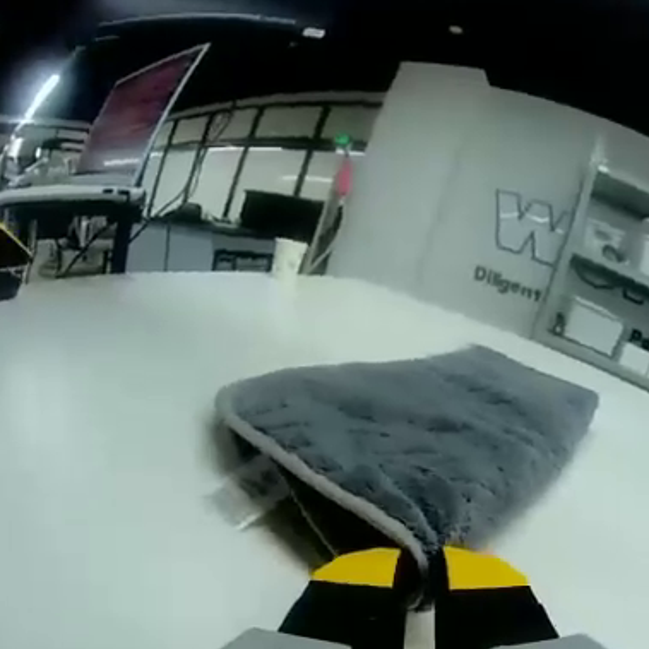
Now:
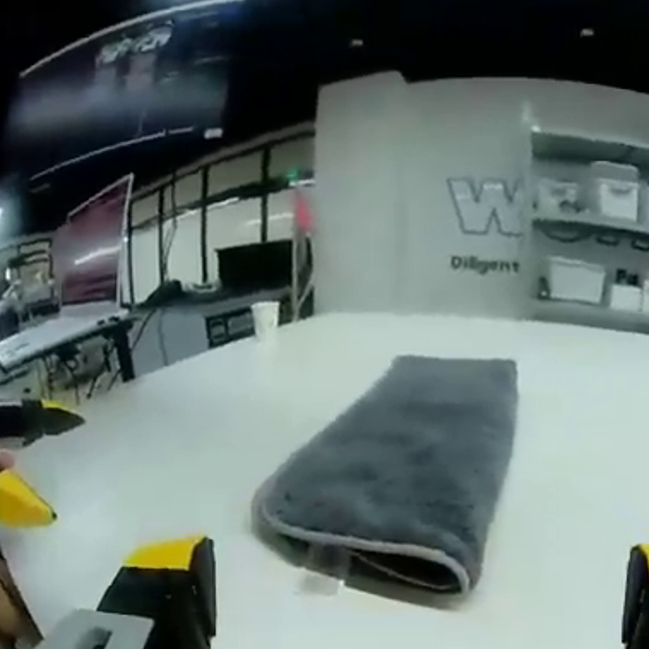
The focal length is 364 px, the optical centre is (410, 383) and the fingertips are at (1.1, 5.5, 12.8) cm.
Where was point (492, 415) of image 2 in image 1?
[547, 427]
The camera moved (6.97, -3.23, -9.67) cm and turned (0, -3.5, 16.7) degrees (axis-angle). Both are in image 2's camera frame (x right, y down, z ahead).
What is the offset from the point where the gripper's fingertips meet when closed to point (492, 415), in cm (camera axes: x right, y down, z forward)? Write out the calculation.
In image 1: (547, 427)
Lens distortion: too large to triangulate
Depth by eye ≈ 35.8 cm
Right of the camera = (x - centre x) * depth / focal length = (492 - 410) * 35.8 / 364 = 8.1 cm
Down from the camera = (y - centre y) * depth / focal length = (415 - 383) * 35.8 / 364 = 3.1 cm
Offset = (right, down, depth) - fingertips = (8.1, 3.1, 35.8) - (1.1, 5.5, 12.8) = (7.0, -2.4, 23.0) cm
Between the fingers? no
